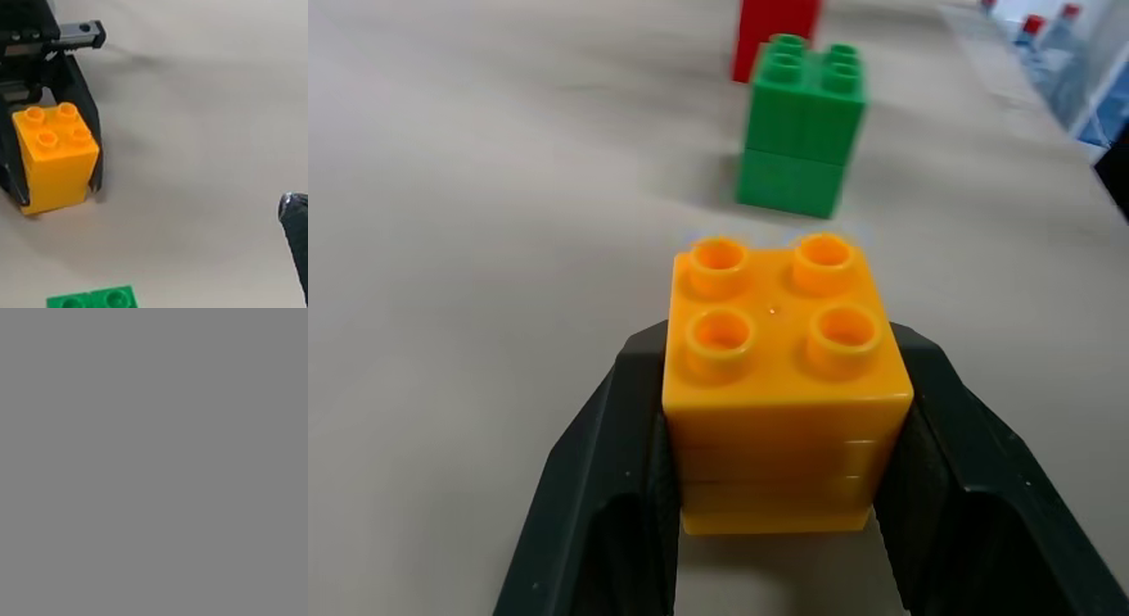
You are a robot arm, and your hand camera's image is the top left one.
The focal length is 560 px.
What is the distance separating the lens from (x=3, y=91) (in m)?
0.275

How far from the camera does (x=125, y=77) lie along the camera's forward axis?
33.6cm

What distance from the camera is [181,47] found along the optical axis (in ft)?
1.191

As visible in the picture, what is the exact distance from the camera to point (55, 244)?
24.4cm

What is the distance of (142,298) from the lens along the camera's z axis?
233 mm

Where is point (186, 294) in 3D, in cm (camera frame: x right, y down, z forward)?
(1.3, 5.7, 23.7)

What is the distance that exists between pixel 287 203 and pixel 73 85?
0.189 meters

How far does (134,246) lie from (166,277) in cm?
2.0

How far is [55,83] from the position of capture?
0.283 metres

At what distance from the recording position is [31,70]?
280 mm

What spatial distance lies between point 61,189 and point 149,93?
0.334 feet

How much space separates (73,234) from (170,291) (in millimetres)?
49

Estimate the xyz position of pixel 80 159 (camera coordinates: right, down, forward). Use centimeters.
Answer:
(-3.2, 0.2, 24.0)

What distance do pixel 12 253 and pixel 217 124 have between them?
136 millimetres

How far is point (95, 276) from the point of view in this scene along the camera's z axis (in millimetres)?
236

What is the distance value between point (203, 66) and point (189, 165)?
3.37 inches

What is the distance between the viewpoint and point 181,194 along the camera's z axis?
0.276 meters

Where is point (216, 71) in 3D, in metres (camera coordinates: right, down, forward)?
(0.036, -0.049, 0.350)
